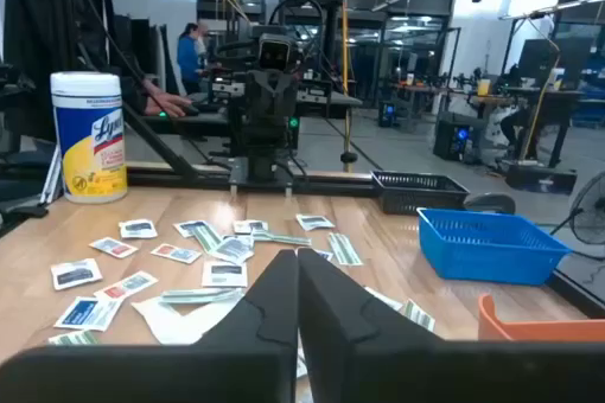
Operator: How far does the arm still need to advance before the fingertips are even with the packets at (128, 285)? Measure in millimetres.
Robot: 272
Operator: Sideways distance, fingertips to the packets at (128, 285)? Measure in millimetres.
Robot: 160 to the left
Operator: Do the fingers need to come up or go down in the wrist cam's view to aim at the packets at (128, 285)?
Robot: down
